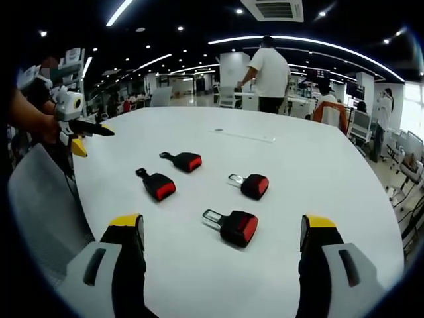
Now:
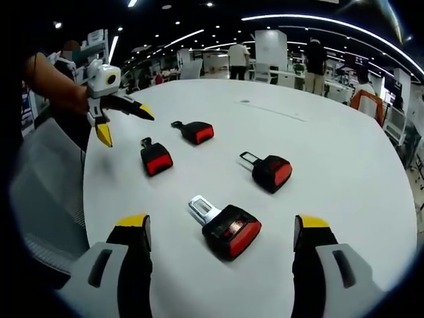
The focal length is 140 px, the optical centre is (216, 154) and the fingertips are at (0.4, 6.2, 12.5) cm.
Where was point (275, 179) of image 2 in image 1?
[259, 190]
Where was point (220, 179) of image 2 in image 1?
[218, 196]
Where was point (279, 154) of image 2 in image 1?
[257, 172]
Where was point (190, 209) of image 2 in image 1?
[204, 220]
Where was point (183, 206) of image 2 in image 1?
[198, 219]
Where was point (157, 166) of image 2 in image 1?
[164, 193]
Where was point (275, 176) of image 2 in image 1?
[258, 187]
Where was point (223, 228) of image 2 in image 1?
[235, 225]
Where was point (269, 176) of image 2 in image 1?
[254, 188]
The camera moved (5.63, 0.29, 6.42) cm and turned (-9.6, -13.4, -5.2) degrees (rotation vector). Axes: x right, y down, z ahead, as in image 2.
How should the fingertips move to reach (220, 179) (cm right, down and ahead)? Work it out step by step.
Match in image 1: (218, 196)
Lens distortion: small
Corrected for the turn = (218, 196) rotated by (9.6, 13.4, 5.2) degrees = (248, 174)
Disparity in x = 248 - 220 = 28 px
Pixels from centre = 248 - 216 = 32 px
Depth = (focal length * move right - pixels from centre * move ahead) / disparity = (140 * 5.63 - 32 * 6.42) / 28 = (788.2 - 205.44) / 28 = 582.76 / 28 = 20.8 cm
Right of the camera = (x - centre x) * depth / focal length = (220 - 216) * 20.8 / 140 = 0.6 cm
Down from the camera = (y - centre y) * depth / focal length = (179 - 154) * 20.8 / 140 = 3.7 cm
Offset = (right, down, depth) - fingertips = (0.6, 3.7, 20.8) - (0.4, 6.2, 12.5) = (0.2, -2.5, 8.3) cm
Would closing now pinch that exact spot? no
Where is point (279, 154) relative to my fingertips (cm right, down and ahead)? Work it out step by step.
Match in image 1: (257, 172)
Lens distortion: too large to triangulate
Estimated depth: about 25.3 cm
Right of the camera: about 12.1 cm
Down from the camera: about 0.0 cm
Offset = (right, down, depth) - fingertips = (12.1, 0.0, 25.3) - (0.4, 6.2, 12.5) = (11.7, -6.2, 12.8) cm
Would closing now pinch that exact spot? no
